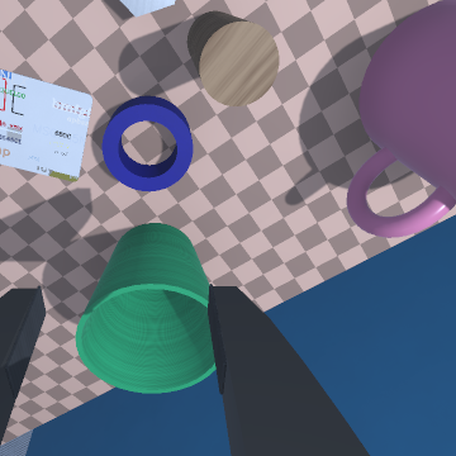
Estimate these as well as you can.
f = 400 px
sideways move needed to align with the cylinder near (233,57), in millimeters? 36 mm to the right
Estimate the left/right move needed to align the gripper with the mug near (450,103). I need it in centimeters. 12.1 cm to the right
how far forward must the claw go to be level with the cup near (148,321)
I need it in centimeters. approximately 10.4 cm
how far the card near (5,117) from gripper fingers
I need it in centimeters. approximately 15.6 cm
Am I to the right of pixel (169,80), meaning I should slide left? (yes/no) no
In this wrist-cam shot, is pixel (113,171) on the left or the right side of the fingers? left
